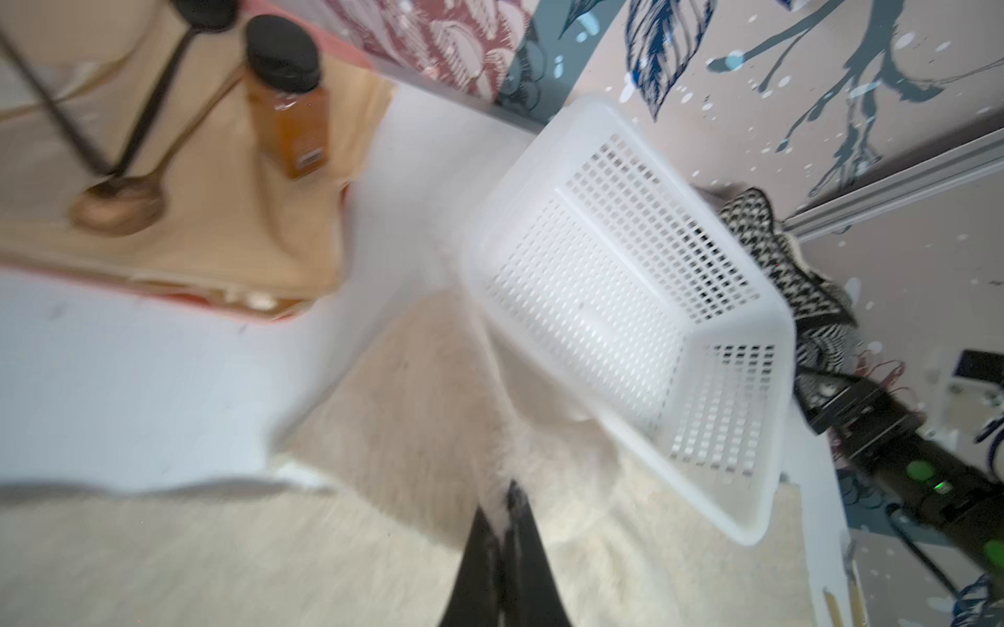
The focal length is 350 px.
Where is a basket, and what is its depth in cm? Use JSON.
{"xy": [624, 281], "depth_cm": 44.8}
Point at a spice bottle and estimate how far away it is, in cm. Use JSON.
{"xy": [288, 109], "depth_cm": 23.2}
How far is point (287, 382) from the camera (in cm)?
26.8
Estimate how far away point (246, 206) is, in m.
0.27
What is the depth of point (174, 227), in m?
0.25
